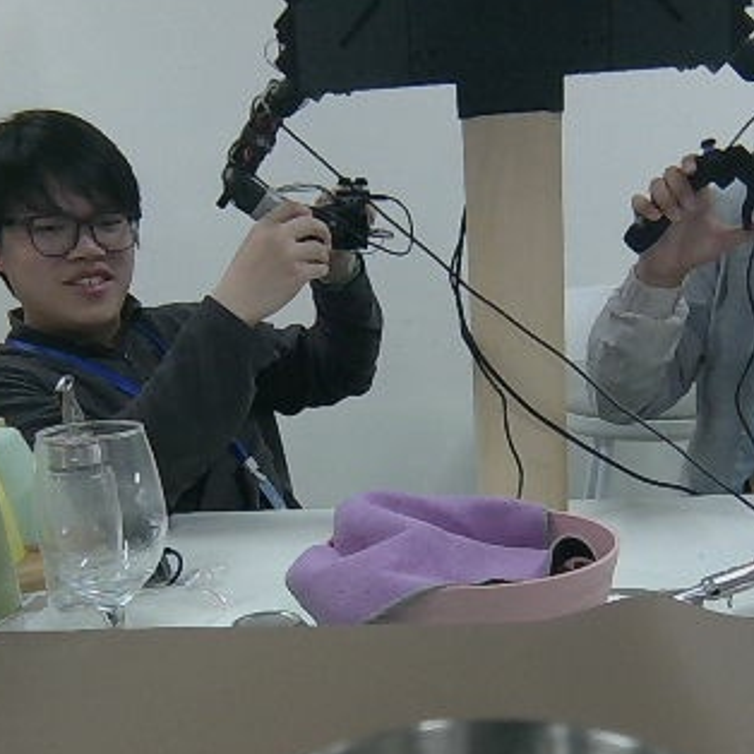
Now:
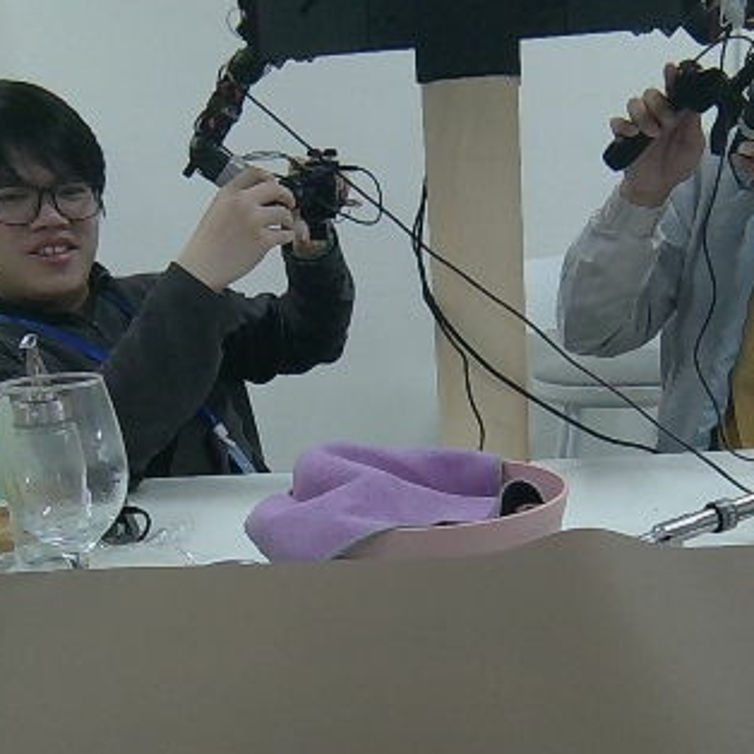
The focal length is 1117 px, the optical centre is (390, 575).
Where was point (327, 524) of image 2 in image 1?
[372, 581]
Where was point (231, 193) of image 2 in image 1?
[267, 227]
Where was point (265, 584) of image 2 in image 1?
[310, 652]
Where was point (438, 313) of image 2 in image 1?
[476, 351]
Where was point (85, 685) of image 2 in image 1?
out of view
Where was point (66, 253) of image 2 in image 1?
[101, 284]
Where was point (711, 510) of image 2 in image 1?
out of view
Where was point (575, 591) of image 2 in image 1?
[640, 667]
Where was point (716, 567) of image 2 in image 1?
out of view
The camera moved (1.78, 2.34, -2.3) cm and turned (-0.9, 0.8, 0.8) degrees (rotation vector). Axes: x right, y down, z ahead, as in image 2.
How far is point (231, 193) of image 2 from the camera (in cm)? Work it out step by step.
In image 1: (267, 227)
Lens distortion: small
With the camera's turn undone = (267, 227) rotated by (0.9, -0.8, -0.8) degrees = (246, 209)
Disparity in y = 209 - 193 = 16 px
Pixels from centre = 209 - 575 = -366 px
Depth = (focal length * move down - pixels from centre * move ahead) / disparity = (1117 * 2.34 - (-366) * (-2.3)) / 16 = (2613.78 - 841.8) / 16 = 1771.98 / 16 = 110.7 cm
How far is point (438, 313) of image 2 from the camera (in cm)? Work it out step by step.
In image 1: (476, 351)
Lens distortion: small
With the camera's turn undone = (476, 351) rotated by (0.9, -0.8, -0.8) degrees = (457, 332)
Disparity in x = 457 - 438 = 19 px
Pixels from centre = 457 - 390 = 67 px
Depth = (focal length * move right - pixels from centre * move ahead) / disparity = (1117 * 1.78 - 67 * (-2.3)) / 19 = (1988.26 - (-154.1)) / 19 = 2142.36 / 19 = 112.8 cm
